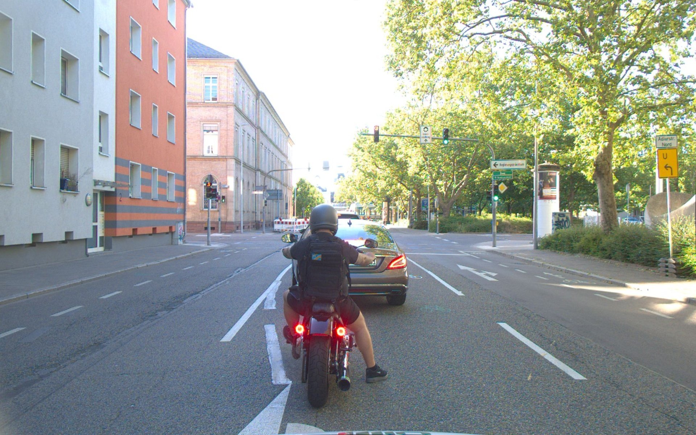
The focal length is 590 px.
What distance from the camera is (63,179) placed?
17560mm

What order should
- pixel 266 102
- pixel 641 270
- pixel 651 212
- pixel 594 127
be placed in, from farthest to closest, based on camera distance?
pixel 266 102
pixel 594 127
pixel 651 212
pixel 641 270

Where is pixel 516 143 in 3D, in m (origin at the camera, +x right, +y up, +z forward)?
(14.01, 5.76, 50.44)

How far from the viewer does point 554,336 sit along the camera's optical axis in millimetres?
7671

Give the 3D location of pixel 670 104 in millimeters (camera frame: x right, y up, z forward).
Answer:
(11147, 3679, 20595)

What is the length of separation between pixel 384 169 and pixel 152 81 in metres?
50.1

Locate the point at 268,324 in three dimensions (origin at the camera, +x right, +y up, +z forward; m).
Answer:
(-1.21, -1.51, 8.36)

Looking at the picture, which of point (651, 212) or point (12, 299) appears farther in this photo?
point (651, 212)

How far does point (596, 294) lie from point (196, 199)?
4029 cm

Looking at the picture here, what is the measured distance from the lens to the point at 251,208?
188 feet

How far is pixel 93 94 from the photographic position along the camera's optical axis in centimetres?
1972

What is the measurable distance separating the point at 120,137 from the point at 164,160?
18.0ft

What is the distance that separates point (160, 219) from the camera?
88.5 feet

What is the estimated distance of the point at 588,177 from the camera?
26.5 meters

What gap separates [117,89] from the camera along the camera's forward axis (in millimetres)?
21899

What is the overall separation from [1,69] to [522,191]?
55.0m

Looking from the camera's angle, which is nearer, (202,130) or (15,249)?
(15,249)

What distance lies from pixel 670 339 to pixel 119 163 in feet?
64.3

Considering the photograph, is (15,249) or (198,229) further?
(198,229)

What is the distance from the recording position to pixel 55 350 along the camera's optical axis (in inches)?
272

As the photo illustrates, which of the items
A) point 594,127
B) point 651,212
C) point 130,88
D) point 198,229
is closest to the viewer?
point 651,212

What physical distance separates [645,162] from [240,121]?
3682 centimetres

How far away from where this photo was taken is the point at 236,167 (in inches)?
1941
